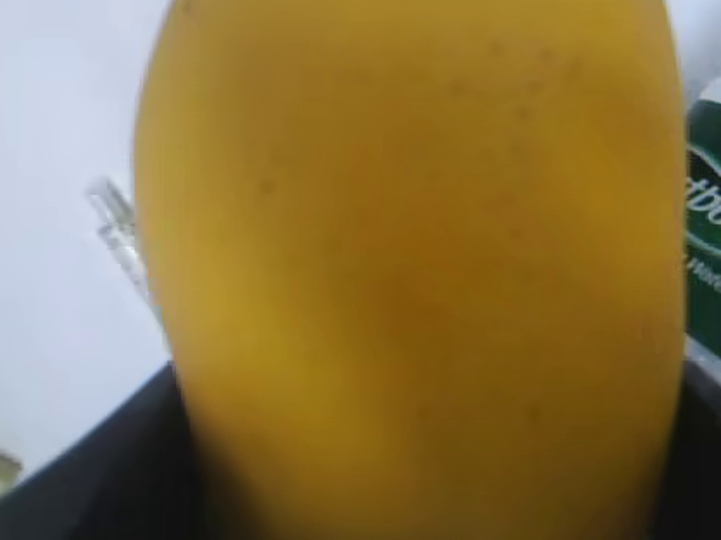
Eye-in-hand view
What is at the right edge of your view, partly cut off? A dark green object with white lettering
How much must you move, and which ways, to put your fingers on the mango near [411, 225] in mm? left by 2, up by 43, back by 31
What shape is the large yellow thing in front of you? It is a rounded, elongated oval that narrows slightly towards the bottom of the view.
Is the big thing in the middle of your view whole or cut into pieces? It looks whole
